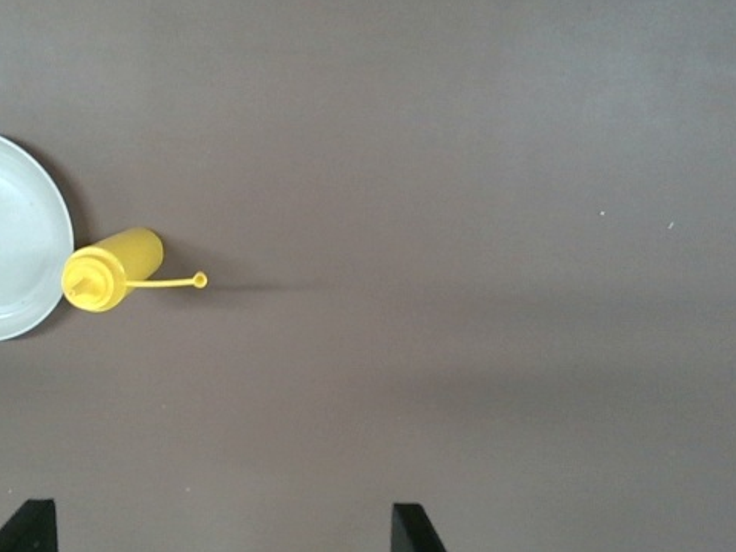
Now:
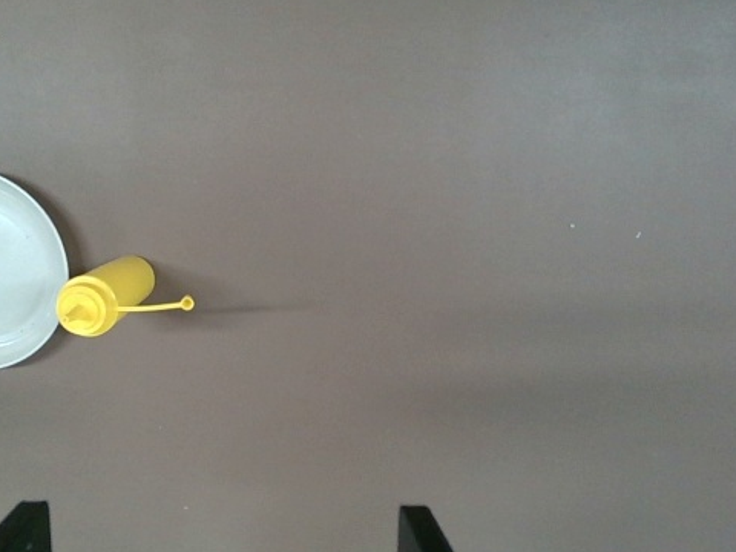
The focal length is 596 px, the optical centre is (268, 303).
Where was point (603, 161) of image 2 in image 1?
[639, 146]
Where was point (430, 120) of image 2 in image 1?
[459, 95]
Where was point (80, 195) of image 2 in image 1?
[88, 162]
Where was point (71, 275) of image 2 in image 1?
[77, 245]
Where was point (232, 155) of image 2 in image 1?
[249, 125]
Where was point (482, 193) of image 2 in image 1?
[510, 175]
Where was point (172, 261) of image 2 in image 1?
[182, 235]
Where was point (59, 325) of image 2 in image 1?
[62, 298]
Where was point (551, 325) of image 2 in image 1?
[573, 316]
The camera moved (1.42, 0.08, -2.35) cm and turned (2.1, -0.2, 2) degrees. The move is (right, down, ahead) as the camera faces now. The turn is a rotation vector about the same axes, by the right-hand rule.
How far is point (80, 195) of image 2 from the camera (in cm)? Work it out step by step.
Match in image 1: (88, 162)
Lens distortion: small
With the camera's turn undone = (88, 162) rotated by (-2.1, 0.2, -2) degrees = (87, 191)
Parallax in x = 87 - 80 = 7 px, too small to triangulate
Depth by eye ≈ 57.2 cm
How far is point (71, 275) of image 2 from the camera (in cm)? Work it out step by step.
Match in image 1: (77, 245)
Lens distortion: small
With the camera's turn undone = (77, 245) rotated by (-2.1, 0.2, -2) degrees = (78, 274)
Parallax in x = 78 - 71 = 7 px, too small to triangulate
Depth by eye ≈ 58.8 cm
